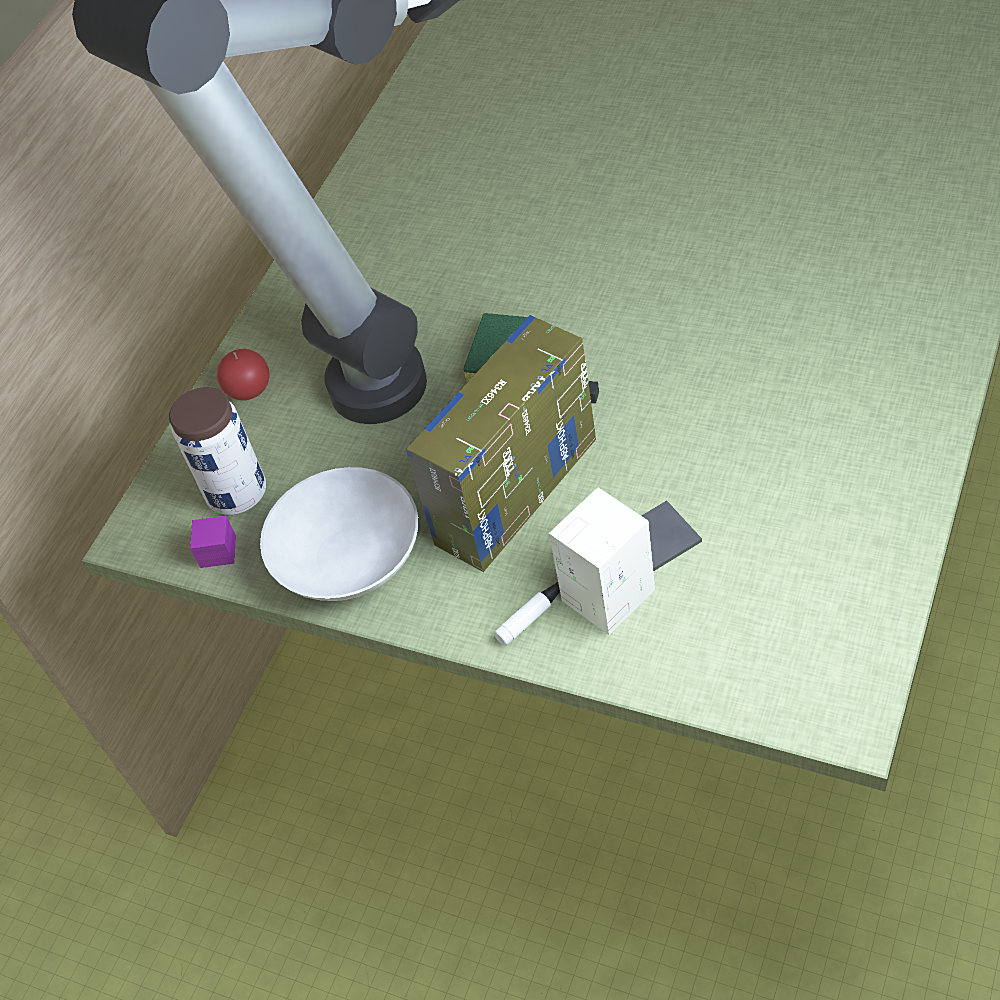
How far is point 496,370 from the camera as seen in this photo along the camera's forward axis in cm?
151.9

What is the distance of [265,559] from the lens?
156.5 cm

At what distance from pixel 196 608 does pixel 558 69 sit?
3.159 feet

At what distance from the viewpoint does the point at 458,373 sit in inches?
68.97

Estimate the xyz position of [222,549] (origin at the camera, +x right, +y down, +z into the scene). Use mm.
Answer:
(-300, 54, 1605)

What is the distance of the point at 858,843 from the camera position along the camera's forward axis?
2208 millimetres

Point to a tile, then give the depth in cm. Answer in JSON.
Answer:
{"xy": [669, 534], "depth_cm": 156.4}

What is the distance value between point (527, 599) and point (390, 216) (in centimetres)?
63.6

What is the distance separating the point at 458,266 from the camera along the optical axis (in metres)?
1.86

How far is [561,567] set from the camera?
4.850 feet

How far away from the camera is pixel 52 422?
184.3 centimetres

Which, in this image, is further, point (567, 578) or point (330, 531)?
point (330, 531)

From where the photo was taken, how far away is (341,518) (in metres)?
1.64

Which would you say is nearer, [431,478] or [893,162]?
[431,478]

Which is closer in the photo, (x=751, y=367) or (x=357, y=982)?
(x=751, y=367)

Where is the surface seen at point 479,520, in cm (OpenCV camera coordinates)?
(-2.1, 2.1, 151.7)

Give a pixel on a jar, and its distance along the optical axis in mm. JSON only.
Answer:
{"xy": [217, 450], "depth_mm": 1577}

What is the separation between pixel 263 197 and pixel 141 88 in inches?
21.80

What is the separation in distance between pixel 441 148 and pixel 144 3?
0.83m
